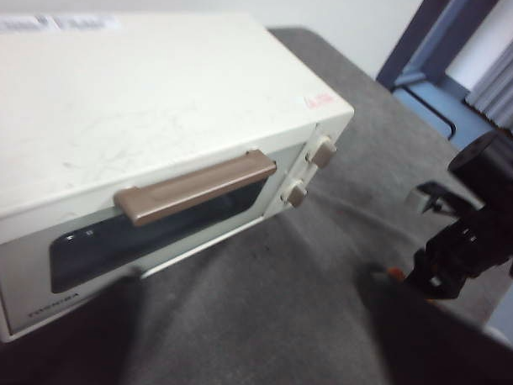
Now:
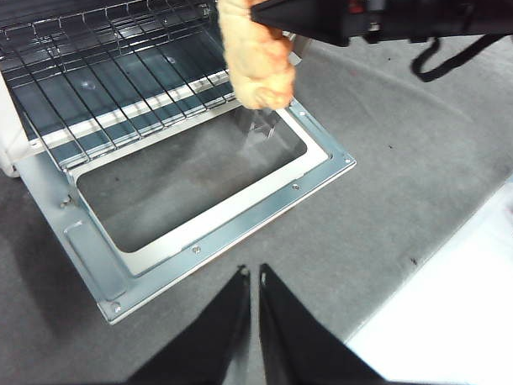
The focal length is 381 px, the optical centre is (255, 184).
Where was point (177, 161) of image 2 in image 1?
[173, 313]
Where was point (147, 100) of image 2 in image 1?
[151, 255]
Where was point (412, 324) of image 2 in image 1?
out of view
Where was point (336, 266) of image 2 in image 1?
out of view
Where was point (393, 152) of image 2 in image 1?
hidden
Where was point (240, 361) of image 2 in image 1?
on the gripper
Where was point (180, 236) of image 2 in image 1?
out of view
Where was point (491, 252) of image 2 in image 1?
out of view
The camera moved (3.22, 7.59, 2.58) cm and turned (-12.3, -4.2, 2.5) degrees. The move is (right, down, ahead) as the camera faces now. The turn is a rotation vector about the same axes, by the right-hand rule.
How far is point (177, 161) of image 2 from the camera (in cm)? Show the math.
In image 1: (173, 313)
Lens distortion: small
With the camera's turn undone = (173, 313) rotated by (12.3, 4.2, -2.5) degrees = (209, 228)
Disparity in y = 228 - 161 = 67 px
Pixels from centre = 228 - 184 = 44 px
Depth = (focal length * move down - pixels from centre * move ahead) / disparity = (381 * 7.59 - 44 * 2.58) / 67 = (2891.79 - 113.52) / 67 = 2778.27 / 67 = 41.5 cm
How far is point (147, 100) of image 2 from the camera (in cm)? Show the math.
In image 1: (151, 255)
Lens distortion: small
With the camera's turn undone = (151, 255) rotated by (12.3, 4.2, -2.5) degrees = (183, 176)
Disparity in y = 176 - 100 = 76 px
Pixels from centre = 176 - 184 = -8 px
Depth = (focal length * move down - pixels from centre * move ahead) / disparity = (381 * 7.59 - (-8) * 2.58) / 76 = (2891.79 - (-20.64)) / 76 = 2912.43 / 76 = 38.3 cm
